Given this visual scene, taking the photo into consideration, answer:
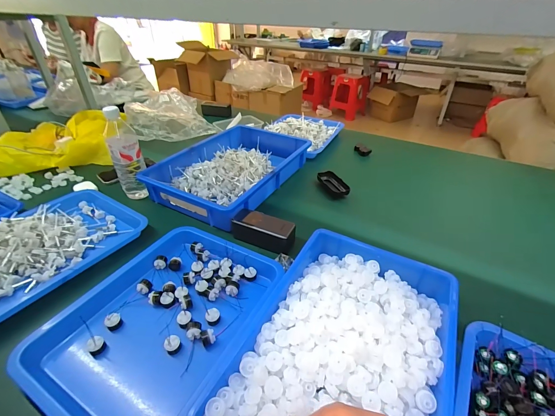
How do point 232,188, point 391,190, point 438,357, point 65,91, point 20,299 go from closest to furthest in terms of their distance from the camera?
point 438,357 < point 20,299 < point 232,188 < point 391,190 < point 65,91

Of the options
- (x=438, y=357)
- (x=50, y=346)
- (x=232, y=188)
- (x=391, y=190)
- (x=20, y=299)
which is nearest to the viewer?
(x=438, y=357)

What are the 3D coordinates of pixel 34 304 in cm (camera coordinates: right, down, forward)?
(-42.4, 16.9, 48.2)

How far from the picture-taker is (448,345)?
357mm

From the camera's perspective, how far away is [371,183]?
93.5 cm

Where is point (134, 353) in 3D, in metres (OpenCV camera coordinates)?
(-0.213, 0.218, 0.414)

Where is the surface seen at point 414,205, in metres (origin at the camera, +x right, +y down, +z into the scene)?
(0.445, -0.007, 0.897)

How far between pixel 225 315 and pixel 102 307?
209 millimetres

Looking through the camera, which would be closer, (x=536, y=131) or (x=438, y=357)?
(x=438, y=357)

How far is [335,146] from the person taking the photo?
3.336 feet

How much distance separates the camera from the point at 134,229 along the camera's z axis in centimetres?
59.3

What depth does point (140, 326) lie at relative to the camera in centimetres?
44.5

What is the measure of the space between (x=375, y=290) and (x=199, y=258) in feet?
1.06

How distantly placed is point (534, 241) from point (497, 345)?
494mm

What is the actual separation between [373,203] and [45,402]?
0.88m

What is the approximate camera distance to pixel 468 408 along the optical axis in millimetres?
331

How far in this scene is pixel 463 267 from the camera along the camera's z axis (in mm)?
803

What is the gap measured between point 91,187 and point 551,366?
0.99 m

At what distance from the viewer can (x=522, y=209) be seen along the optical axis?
0.75 metres

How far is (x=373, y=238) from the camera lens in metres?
0.91

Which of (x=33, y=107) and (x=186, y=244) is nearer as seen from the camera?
(x=186, y=244)

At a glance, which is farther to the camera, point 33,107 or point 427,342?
point 33,107

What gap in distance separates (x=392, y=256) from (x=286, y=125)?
2.246 feet
